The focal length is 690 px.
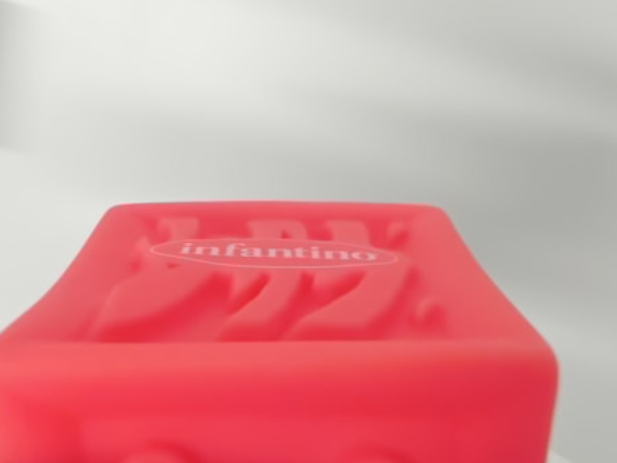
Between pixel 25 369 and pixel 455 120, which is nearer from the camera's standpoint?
pixel 25 369

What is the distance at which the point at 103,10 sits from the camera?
0.840 feet

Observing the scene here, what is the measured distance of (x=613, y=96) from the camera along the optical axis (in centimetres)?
26.9

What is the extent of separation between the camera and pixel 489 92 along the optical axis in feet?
0.877

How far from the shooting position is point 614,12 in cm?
26.0

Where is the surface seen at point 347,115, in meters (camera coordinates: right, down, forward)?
(0.015, -0.045, 0.269)

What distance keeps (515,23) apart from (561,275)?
0.340 ft

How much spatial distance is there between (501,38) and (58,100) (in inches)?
6.72

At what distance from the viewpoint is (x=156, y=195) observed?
0.909 ft

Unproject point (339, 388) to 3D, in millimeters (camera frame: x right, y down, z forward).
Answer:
(3, 15, 68)

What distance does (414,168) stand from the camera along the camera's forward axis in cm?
27.6

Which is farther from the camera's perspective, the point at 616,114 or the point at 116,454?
the point at 616,114

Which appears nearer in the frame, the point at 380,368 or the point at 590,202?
the point at 380,368

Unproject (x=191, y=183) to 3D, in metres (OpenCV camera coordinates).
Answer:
(-0.047, -0.019, 0.276)

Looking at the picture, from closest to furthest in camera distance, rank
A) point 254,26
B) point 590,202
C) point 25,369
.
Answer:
1. point 25,369
2. point 254,26
3. point 590,202

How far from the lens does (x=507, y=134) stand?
0.893 ft

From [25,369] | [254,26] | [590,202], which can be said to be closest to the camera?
[25,369]

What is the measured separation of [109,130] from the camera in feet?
0.883

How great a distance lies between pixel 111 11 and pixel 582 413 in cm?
25.7

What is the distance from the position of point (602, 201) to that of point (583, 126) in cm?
3.2

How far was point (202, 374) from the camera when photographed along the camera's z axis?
0.067 metres
